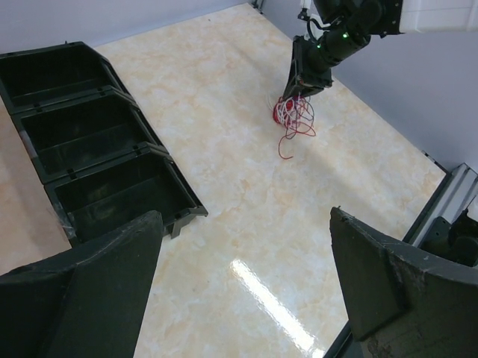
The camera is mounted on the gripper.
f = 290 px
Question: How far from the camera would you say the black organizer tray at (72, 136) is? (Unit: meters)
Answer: Roughly 0.467 m.

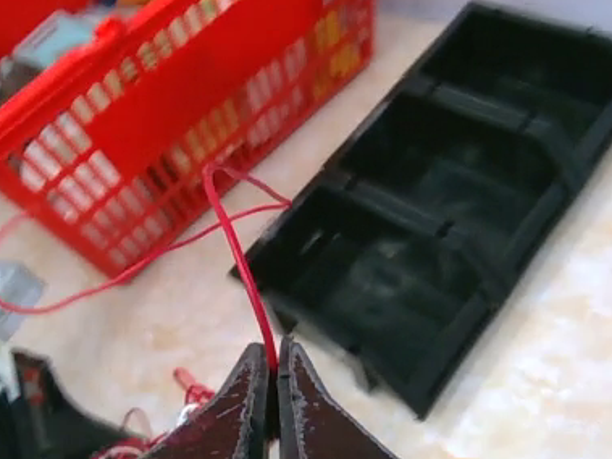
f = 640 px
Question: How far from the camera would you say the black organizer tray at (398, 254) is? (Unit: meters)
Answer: Roughly 0.539 m.

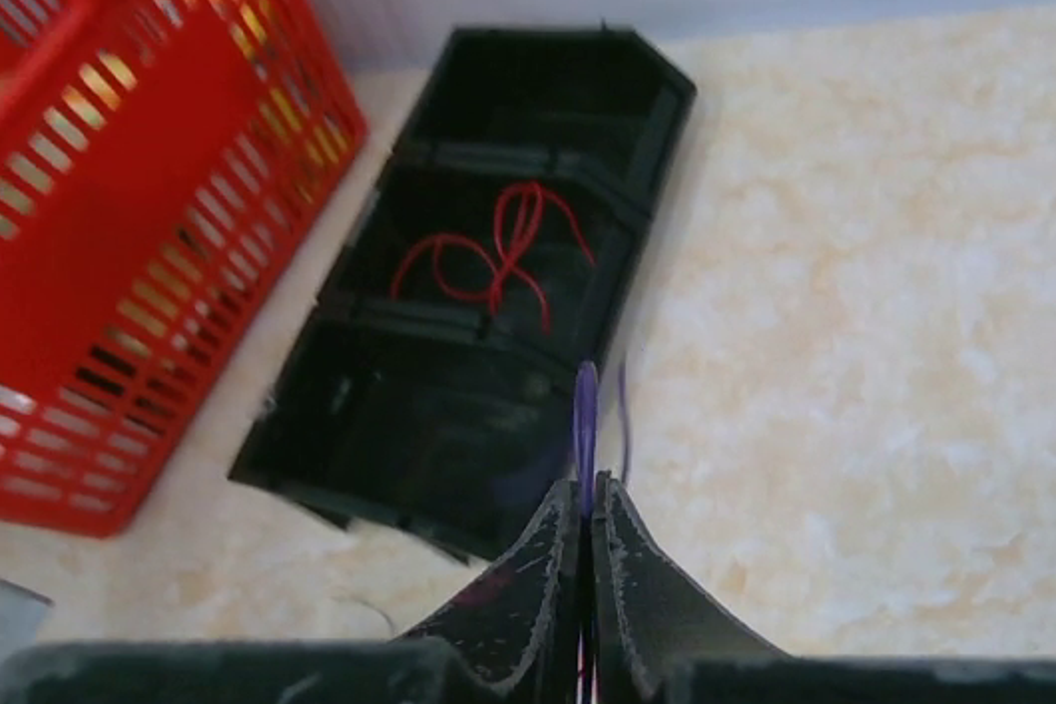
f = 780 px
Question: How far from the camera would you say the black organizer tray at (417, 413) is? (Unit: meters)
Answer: Roughly 0.522 m.

